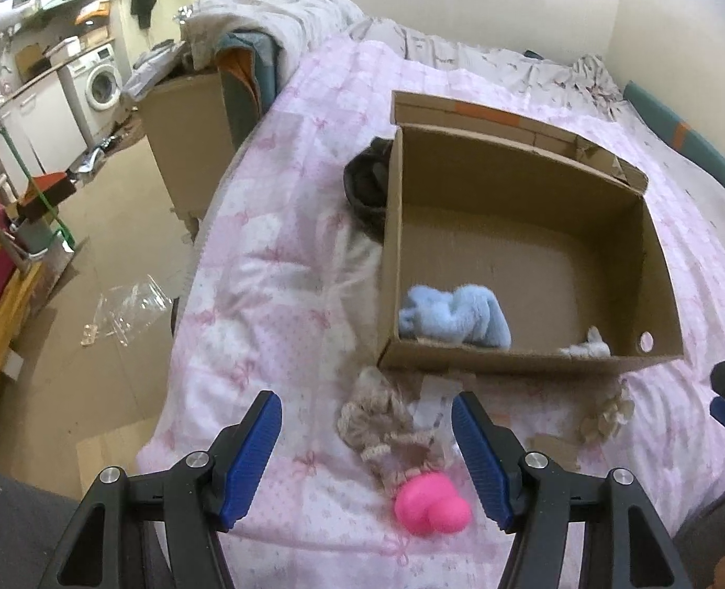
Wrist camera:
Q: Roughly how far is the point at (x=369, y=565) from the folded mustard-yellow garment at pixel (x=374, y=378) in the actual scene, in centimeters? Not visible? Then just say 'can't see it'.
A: can't see it
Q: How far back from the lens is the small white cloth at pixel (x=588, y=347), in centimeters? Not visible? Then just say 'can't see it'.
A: About 25.8 cm.
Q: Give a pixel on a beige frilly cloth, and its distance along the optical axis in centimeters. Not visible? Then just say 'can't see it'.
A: (x=386, y=431), 20.9 cm
